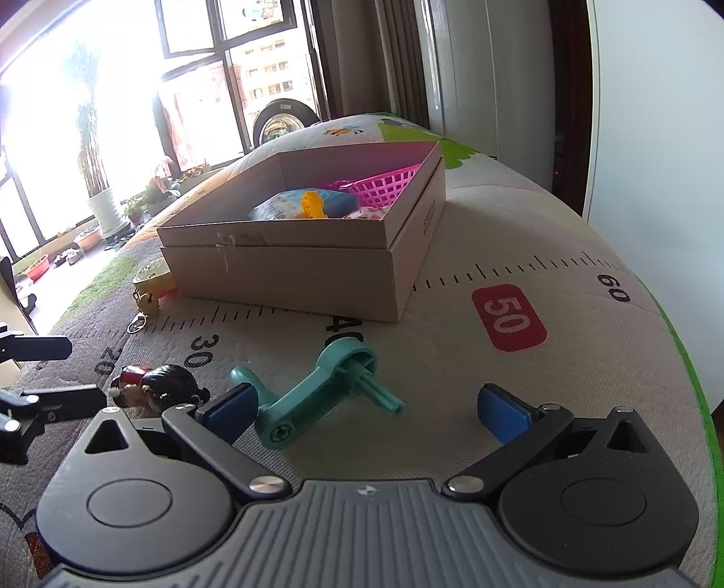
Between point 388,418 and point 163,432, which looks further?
point 388,418

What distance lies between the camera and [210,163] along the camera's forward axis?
2487mm

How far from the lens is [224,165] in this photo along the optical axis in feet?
7.894

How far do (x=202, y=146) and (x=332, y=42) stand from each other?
2151 millimetres

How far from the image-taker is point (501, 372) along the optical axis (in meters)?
0.164

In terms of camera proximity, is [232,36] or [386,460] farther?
[232,36]

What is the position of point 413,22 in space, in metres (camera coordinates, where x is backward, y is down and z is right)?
(-0.668, -0.765, 0.130)

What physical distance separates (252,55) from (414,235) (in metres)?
2.734

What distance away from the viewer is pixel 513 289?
8.37 inches

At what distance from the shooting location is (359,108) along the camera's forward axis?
0.905 m

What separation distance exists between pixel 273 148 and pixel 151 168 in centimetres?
238.5

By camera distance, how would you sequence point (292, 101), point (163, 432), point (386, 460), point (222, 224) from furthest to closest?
point (292, 101)
point (222, 224)
point (386, 460)
point (163, 432)

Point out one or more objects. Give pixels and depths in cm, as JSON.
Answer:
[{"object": "small doll", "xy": [153, 388], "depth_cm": 11.9}, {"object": "mat", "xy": [565, 316], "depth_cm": 18.6}, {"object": "teal crank-shaped toy", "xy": [316, 393], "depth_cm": 13.1}, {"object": "pink basket", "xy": [380, 185], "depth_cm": 28.3}, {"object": "yellow cheese-shaped keychain", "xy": [153, 281], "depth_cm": 25.9}, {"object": "cardboard box", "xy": [294, 271], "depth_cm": 20.5}]

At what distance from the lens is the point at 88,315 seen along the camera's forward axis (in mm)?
272

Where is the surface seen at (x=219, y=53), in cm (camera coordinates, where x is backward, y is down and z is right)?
(-189.1, -194.8, -113.1)

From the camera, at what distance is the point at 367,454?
0.461 ft

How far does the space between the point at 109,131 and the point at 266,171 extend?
9.779ft

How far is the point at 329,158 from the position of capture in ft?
1.139
